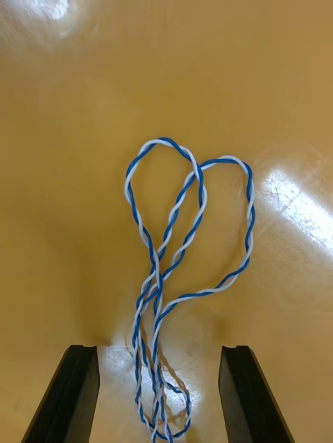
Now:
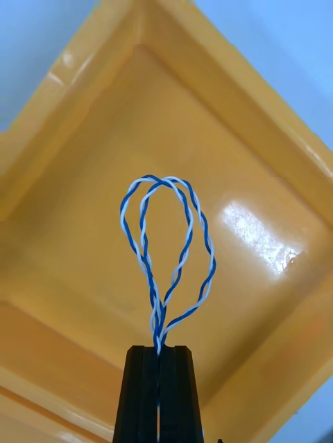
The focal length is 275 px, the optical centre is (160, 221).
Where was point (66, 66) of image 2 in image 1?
out of view
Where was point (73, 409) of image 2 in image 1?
out of view
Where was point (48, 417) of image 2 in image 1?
out of view
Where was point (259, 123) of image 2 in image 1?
out of view
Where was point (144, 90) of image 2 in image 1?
out of view
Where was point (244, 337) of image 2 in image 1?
out of view
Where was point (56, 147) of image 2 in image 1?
out of view
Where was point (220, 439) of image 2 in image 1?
out of view
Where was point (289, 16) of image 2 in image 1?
out of view
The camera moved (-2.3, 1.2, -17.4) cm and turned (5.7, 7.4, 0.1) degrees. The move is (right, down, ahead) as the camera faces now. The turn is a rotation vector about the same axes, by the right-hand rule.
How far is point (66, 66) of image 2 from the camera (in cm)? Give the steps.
Same point in image 1: out of view, so can't triangulate
Depth by eye ≈ 17.7 cm
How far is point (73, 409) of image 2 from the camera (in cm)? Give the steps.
Same point in image 1: out of view, so can't triangulate
Depth by eye ≈ 23.2 cm
